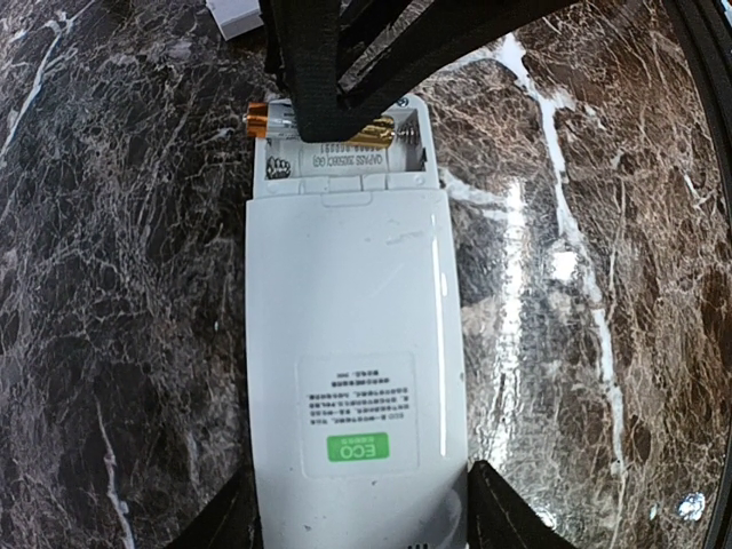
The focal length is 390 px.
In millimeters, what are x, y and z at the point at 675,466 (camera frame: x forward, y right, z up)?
(101, 120, -71)

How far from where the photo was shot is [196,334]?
0.111m

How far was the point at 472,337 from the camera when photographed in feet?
0.363

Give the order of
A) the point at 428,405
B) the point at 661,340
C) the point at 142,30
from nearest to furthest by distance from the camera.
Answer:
the point at 428,405
the point at 661,340
the point at 142,30

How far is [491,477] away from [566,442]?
0.143 feet

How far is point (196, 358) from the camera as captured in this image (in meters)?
0.109

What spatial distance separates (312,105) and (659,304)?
0.133 metres

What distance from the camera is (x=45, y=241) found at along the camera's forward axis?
116 mm

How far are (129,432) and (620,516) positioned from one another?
17.0cm

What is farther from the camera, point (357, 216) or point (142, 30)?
point (142, 30)

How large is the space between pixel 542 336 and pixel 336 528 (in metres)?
0.081

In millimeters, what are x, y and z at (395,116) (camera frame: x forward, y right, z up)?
(111, 12, 48)

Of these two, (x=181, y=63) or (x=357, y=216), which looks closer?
(x=357, y=216)

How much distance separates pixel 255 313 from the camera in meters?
0.095

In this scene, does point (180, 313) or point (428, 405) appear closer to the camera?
point (428, 405)

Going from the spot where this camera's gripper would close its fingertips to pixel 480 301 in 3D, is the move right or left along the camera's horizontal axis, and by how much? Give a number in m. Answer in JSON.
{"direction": "right", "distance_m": 0.034}

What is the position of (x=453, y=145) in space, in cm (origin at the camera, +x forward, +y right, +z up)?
(12.2, 3.2, 4.3)

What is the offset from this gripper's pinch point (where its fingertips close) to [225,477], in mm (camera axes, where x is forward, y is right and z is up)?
(10, -42, -6)

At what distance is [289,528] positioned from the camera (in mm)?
84

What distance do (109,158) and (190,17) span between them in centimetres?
7.3

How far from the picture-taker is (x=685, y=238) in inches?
4.61

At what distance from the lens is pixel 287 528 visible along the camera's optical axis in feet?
0.275

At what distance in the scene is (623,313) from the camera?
0.367ft

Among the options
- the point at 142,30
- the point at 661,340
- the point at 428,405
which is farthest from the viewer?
the point at 142,30

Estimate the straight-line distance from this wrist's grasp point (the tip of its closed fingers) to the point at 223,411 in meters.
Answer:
0.046

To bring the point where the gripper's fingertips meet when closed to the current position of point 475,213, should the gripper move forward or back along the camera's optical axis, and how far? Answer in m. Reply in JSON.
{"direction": "forward", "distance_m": 0.025}

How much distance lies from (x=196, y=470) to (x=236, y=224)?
77mm
